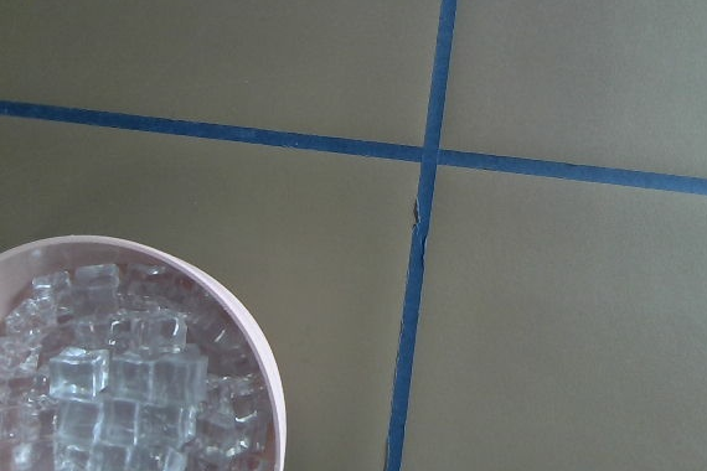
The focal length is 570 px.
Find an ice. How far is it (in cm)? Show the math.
Position in the image: (78, 371)
Edge pixels: (50, 372), (107, 372)
Span in pixels = 107 − 50 = 57 px
Physical span ≈ 3.1 cm
Distance from the camera = focal length × physical span ÷ span in pixels = 570 × 3.1 ÷ 57 = 31.0 cm
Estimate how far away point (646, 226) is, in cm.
36.4
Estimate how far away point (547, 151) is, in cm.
37.0
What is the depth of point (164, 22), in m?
0.390
